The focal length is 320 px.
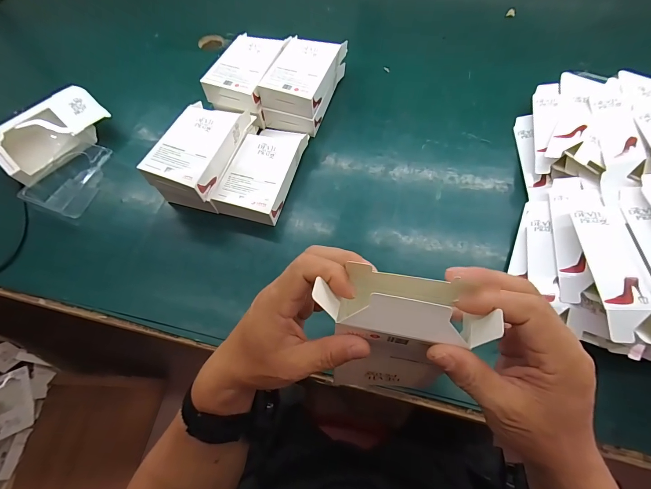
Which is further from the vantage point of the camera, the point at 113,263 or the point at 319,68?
the point at 319,68

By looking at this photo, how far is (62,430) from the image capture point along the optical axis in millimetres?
734

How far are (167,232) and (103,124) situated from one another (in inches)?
10.99

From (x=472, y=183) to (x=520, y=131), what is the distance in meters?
0.140

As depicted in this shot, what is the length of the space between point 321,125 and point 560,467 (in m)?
0.547

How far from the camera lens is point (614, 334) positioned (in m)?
0.309

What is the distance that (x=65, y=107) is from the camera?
0.559 meters

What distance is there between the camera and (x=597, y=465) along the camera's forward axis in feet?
0.697

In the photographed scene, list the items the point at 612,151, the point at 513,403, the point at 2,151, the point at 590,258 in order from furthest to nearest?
the point at 2,151, the point at 612,151, the point at 590,258, the point at 513,403

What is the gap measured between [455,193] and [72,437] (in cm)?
100.8

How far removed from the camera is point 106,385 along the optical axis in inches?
32.84

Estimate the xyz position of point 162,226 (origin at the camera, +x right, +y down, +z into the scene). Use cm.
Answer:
(-26.2, -2.9, 51.2)

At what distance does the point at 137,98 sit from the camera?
0.624 metres

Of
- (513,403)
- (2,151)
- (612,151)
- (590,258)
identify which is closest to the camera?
(513,403)

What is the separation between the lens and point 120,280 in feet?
1.498

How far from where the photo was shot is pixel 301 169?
0.542m

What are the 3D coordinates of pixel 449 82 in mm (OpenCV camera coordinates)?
(236, -307, 607)

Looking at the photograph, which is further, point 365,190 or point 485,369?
point 365,190

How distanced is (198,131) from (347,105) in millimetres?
276

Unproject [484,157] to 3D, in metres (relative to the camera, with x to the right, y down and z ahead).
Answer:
(0.265, -0.145, 0.532)

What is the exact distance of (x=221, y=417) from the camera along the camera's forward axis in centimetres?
27.9

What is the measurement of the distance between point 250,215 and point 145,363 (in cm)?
73.2

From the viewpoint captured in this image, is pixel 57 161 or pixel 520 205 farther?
pixel 57 161
